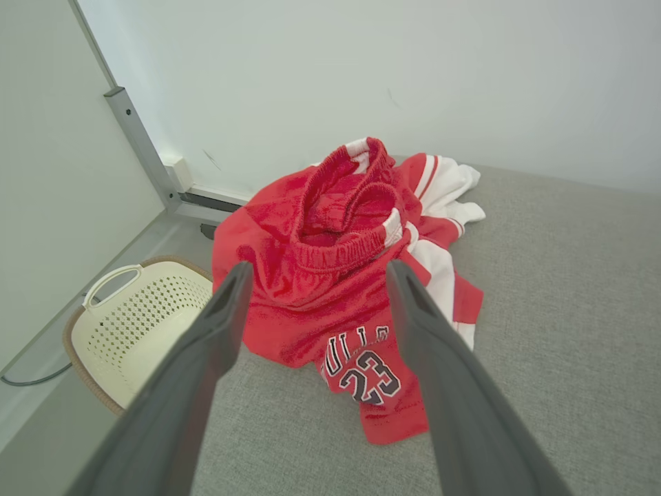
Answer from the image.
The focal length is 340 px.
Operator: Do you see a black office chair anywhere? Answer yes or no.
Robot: no
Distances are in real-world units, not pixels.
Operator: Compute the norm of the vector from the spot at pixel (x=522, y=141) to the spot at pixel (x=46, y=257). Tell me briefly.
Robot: I'd say 925 mm.
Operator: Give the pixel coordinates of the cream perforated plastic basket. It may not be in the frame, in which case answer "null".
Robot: (x=149, y=311)
